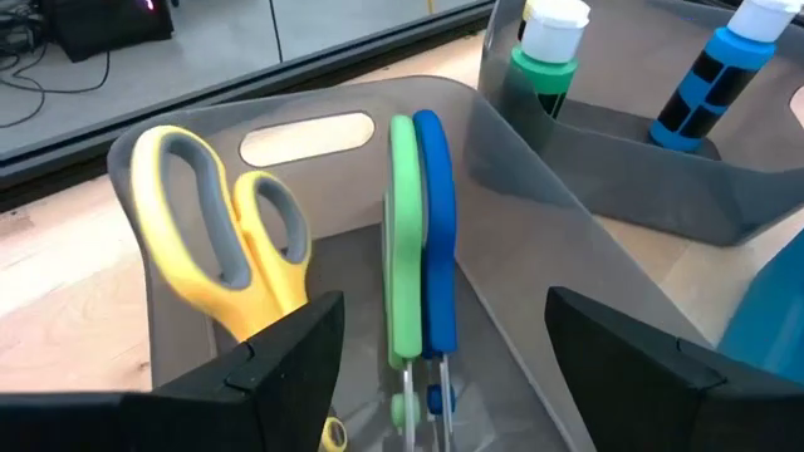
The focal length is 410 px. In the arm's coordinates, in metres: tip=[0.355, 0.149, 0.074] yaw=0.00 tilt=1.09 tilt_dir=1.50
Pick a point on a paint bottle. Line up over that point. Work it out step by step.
Paint bottle: pixel (738, 50)
Going straight down, the gripper lands at: (424, 353)
Error right in the picture ~ 0.182 m
Error up in the picture ~ 0.177 m
Picture right, in the arm's axes = (cos(yaw), sin(yaw)) = (cos(0.00), sin(0.00)) = (1.000, 0.000)
Picture up, in the arm's axes = (-sin(yaw), cos(yaw)) = (0.000, 1.000)
Move = error right * picture right + error up * picture up = 0.182 * (1.000, 0.000) + 0.177 * (0.000, 1.000) = (0.182, 0.177) m
New position = tip + move = (0.355, 0.149) + (0.182, 0.177) = (0.537, 0.326) m
Length of the move = sqrt(0.182**2 + 0.177**2) = 0.254 m
Already lined up (within 0.02 m)? 0.254 >= 0.02, so no
